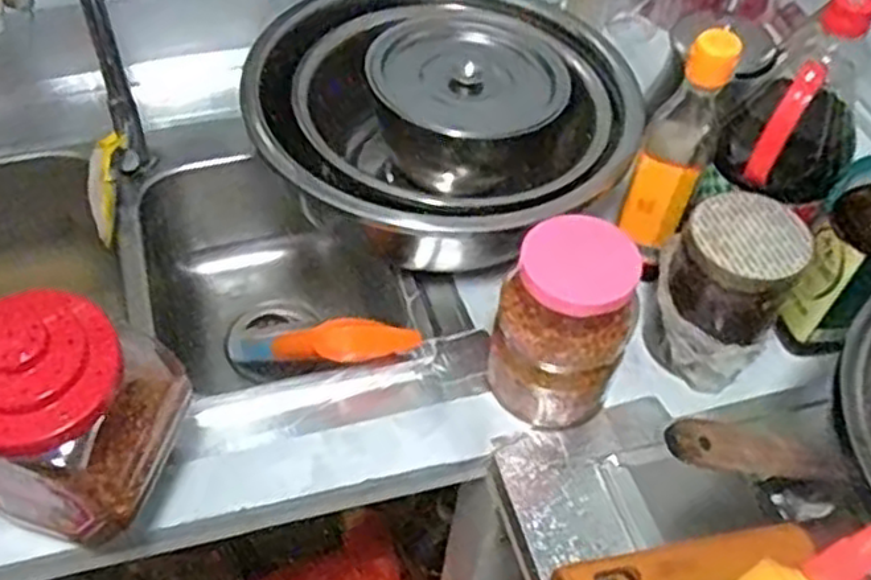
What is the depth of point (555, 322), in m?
0.665
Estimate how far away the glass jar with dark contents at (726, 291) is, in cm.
74.5
